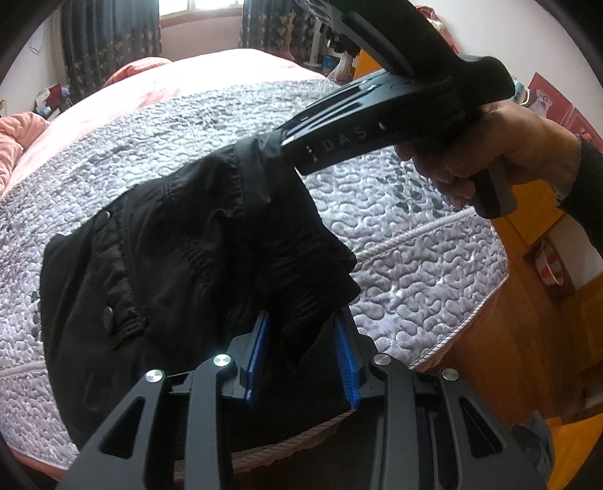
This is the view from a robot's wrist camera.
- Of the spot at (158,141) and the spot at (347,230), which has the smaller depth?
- the spot at (347,230)
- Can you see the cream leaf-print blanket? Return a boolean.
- false
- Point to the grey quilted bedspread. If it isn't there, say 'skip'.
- (396,226)
